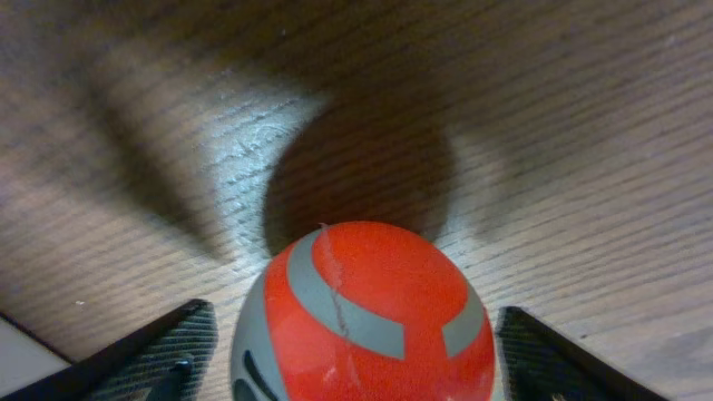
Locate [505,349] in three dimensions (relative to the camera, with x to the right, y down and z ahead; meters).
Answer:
(0.037, 0.037, 0.088)

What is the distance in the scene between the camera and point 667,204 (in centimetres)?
10.6

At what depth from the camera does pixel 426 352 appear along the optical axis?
0.061 meters

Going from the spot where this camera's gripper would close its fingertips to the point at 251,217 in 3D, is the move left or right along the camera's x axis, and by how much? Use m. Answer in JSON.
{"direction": "left", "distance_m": 0.028}

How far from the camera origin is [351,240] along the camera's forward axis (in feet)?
0.244

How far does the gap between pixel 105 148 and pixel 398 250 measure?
0.240 ft

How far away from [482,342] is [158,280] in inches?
3.69

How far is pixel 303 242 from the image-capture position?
0.079m

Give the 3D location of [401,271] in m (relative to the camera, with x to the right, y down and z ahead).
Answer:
(0.009, 0.014, 0.069)

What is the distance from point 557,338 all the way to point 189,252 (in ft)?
0.314

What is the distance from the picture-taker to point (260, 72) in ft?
0.258

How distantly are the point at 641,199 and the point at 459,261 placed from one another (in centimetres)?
5.5

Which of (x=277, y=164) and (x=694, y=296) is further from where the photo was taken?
(x=694, y=296)

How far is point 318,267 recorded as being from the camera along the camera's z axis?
6.9cm

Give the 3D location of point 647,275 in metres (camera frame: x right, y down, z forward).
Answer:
(0.101, 0.026, 0.123)

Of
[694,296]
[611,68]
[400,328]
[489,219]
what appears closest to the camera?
[400,328]

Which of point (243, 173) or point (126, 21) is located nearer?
point (126, 21)

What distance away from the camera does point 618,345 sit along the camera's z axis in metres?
0.144

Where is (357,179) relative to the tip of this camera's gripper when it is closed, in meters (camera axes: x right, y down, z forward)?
(0.001, -0.040, 0.000)

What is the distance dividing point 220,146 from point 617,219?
4.55 inches

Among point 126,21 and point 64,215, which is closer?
point 126,21

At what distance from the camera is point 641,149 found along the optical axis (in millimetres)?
95

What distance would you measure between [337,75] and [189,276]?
0.246ft

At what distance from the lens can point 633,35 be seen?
0.079 meters

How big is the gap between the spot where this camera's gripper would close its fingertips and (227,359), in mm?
63

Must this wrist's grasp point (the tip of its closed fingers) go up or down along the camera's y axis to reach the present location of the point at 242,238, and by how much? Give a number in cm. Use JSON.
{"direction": "up", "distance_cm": 2.3}

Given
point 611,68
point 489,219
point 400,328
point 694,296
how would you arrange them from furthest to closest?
point 694,296 > point 489,219 > point 611,68 > point 400,328
